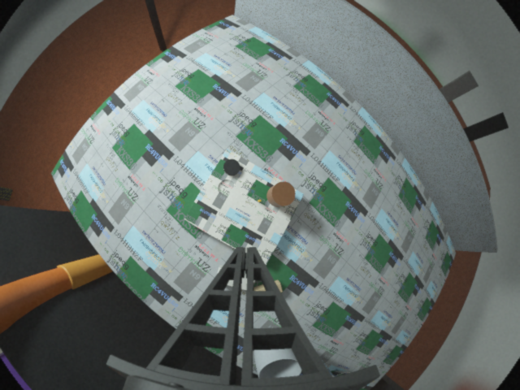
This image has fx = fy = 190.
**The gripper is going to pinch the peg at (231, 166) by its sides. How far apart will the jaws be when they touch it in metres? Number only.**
0.035

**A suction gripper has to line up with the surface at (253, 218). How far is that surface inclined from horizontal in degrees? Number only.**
0

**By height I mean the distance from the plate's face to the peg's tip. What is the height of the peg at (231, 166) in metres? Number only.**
0.008

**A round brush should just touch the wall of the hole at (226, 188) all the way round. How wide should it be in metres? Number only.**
0.036

